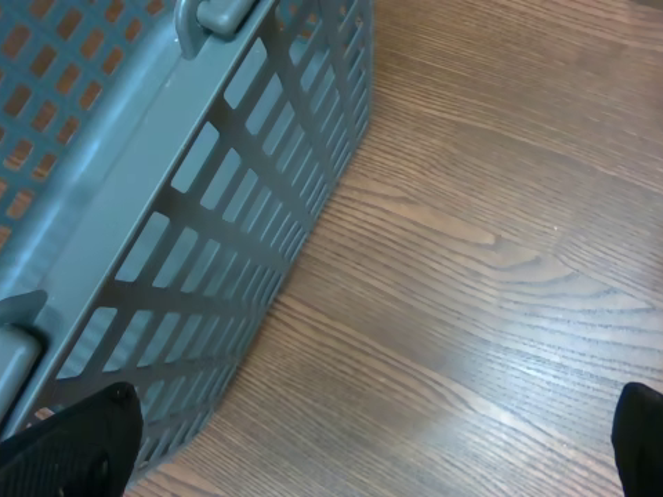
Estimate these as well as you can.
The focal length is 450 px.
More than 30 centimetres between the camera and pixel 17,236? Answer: Yes.
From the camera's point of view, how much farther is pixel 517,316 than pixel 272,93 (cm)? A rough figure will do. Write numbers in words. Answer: Fifteen centimetres.
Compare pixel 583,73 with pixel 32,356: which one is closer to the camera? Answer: Pixel 32,356.
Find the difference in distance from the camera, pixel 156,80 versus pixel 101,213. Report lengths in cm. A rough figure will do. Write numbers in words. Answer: Twenty-nine centimetres.
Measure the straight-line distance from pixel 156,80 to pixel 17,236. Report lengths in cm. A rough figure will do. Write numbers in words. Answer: Eighteen centimetres.
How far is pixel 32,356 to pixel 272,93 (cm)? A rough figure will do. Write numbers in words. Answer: Thirteen centimetres.
